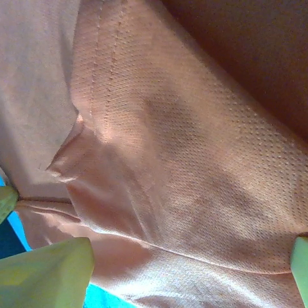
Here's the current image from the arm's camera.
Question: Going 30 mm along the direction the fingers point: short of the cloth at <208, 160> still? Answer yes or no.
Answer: no

